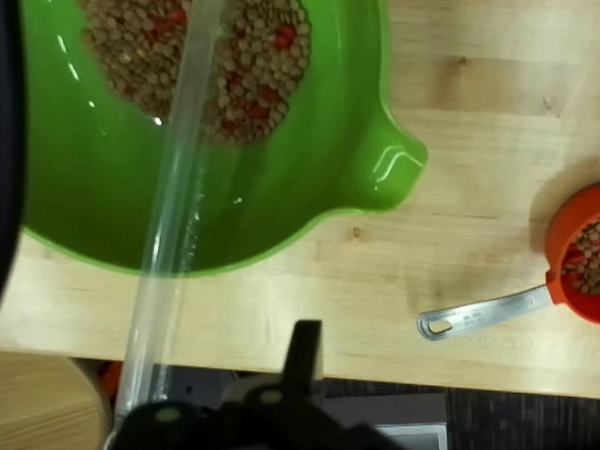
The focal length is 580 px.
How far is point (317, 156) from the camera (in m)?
0.269
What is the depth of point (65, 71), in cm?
28.0
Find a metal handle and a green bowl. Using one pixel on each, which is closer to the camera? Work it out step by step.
Metal handle: at (460, 324), depth ≈ 32.5 cm
Green bowl: at (338, 163), depth ≈ 24.6 cm
Compare the depths: 24.6 < 32.5
Closer to the camera: green bowl
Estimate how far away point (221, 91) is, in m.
0.283
